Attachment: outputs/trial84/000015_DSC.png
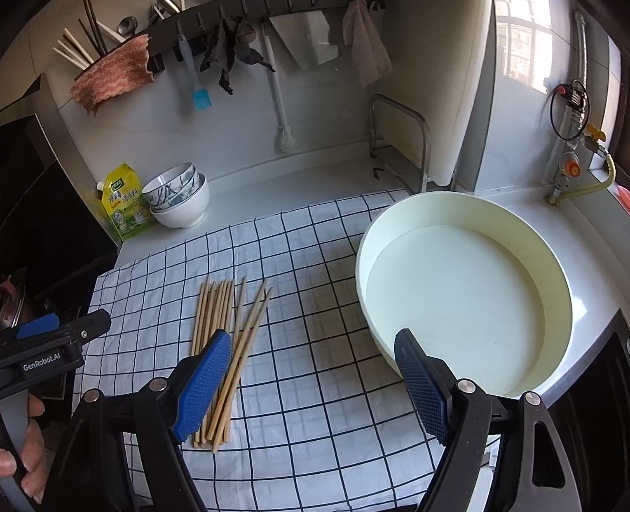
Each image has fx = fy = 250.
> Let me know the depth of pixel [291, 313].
Looks like 32.7 cm.
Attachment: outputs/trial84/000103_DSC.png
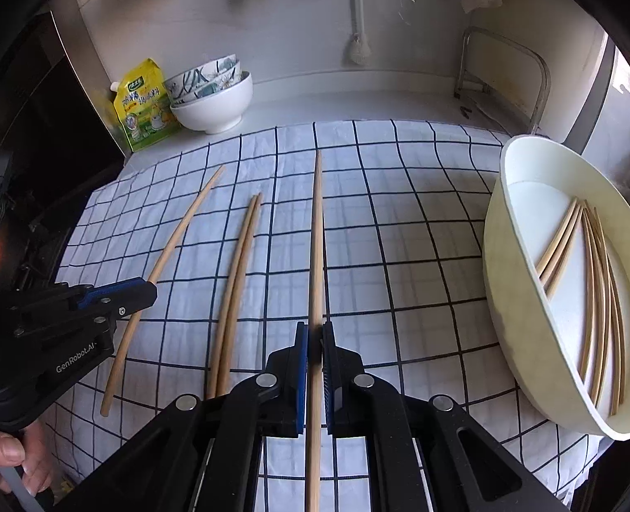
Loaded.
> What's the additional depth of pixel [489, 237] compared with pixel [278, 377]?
8.0 cm behind.
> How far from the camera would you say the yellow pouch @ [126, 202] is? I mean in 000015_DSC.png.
About 47.9 cm.
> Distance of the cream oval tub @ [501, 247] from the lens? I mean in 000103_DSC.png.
12.9 cm from the camera.
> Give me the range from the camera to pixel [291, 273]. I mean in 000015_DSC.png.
I'd say 37.1 cm.
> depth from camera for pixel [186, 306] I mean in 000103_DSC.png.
19.5 cm, roughly.
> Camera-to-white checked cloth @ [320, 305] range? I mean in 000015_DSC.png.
It's 33.0 cm away.
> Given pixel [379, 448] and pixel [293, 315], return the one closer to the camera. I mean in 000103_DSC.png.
The closer one is pixel [379, 448].
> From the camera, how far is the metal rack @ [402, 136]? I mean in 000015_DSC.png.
It's about 41.0 cm away.
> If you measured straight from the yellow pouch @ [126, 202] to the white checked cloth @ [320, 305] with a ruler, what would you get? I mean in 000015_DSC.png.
It's about 52.4 cm.
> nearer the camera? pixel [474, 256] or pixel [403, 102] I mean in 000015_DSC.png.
Pixel [474, 256], I think.
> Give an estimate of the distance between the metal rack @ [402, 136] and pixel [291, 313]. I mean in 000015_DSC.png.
Close to 36.2 cm.
